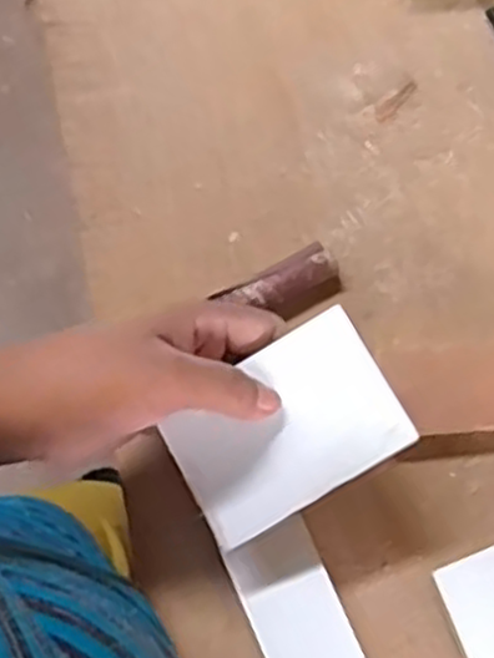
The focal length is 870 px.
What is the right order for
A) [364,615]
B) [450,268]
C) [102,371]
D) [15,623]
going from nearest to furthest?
[15,623], [102,371], [364,615], [450,268]

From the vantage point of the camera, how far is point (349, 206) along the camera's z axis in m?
0.492

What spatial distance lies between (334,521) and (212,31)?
0.966ft

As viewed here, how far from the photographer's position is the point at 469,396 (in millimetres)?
442

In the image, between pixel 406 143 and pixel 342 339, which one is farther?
pixel 406 143

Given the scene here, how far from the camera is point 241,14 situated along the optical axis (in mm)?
529

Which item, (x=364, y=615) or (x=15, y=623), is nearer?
(x=15, y=623)

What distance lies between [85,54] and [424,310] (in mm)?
247

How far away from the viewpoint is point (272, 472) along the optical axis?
39.9cm

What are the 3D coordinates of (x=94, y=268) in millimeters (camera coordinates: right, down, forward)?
(-84, -33, 492)

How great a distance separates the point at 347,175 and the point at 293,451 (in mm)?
179

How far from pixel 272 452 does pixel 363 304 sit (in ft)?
0.379

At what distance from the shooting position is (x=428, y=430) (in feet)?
1.440

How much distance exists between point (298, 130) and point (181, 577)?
25.7cm

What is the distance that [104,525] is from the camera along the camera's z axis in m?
0.722

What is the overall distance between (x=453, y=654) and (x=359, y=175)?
263 millimetres

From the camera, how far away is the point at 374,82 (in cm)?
51.2

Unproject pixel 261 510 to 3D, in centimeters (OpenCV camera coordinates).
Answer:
(0.7, 8.3, 39.8)

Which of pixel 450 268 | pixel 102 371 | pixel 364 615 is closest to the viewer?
pixel 102 371

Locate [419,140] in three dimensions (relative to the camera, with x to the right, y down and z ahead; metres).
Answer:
(0.100, -0.109, 0.502)

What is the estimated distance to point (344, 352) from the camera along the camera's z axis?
1.308 ft

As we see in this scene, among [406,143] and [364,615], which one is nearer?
[364,615]

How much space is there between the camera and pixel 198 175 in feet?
1.629
